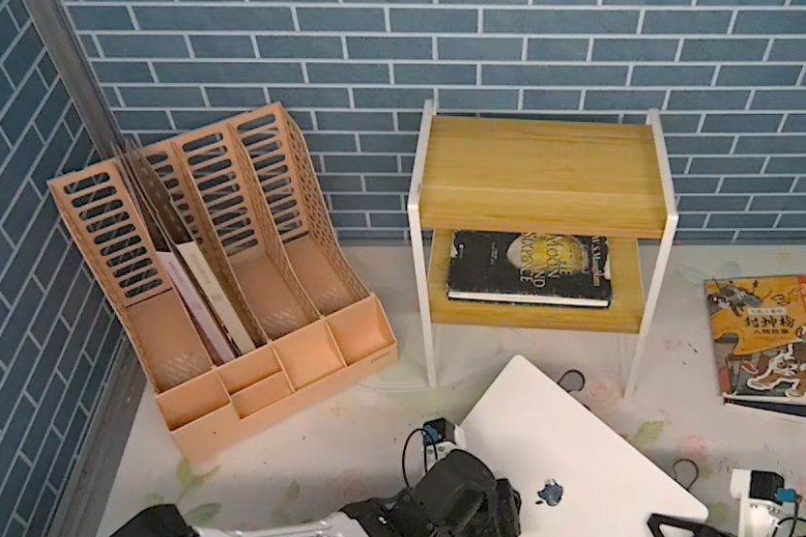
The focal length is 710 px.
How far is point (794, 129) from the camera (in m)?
1.095
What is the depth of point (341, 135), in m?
1.097
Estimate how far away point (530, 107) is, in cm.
105.8
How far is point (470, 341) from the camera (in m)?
1.099
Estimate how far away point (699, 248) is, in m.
1.249
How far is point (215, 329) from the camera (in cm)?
92.2
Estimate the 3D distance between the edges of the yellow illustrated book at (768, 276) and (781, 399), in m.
0.221
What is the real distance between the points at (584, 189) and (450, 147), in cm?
17.6
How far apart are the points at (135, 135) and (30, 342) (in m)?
0.364
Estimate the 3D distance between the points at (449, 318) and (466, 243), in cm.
11.6
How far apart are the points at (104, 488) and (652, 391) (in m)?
0.768
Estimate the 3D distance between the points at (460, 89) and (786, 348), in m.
0.621
